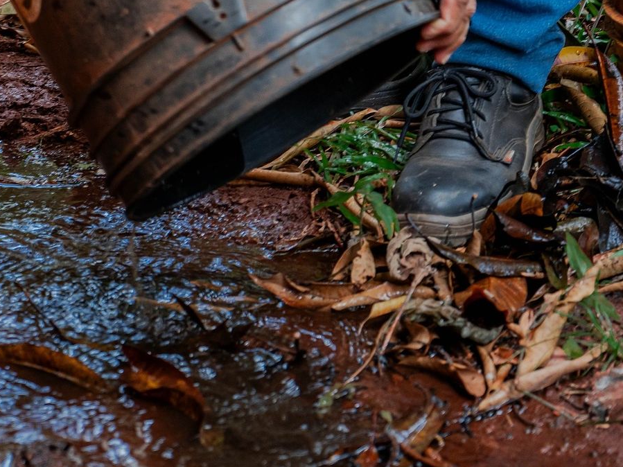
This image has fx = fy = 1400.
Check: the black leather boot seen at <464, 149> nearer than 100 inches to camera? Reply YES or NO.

YES

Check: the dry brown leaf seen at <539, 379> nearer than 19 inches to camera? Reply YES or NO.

NO

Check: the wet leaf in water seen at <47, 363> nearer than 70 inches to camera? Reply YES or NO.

YES

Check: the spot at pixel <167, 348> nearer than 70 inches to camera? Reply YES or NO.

YES

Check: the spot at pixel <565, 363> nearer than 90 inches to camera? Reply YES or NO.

YES

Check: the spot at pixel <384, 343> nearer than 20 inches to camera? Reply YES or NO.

NO

